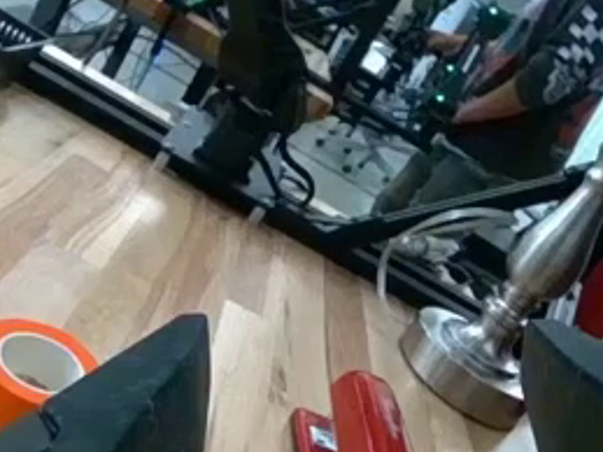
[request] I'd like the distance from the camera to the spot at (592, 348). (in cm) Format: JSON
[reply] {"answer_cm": 9.2}
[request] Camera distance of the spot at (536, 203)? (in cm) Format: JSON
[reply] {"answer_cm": 77.3}
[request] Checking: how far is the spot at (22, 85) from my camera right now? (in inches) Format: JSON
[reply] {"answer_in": 29.0}
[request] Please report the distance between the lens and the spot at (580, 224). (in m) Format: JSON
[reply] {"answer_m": 0.633}
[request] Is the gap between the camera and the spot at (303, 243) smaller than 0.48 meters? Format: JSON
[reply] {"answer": false}
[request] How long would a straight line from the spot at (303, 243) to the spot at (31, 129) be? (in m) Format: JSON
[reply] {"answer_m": 0.291}
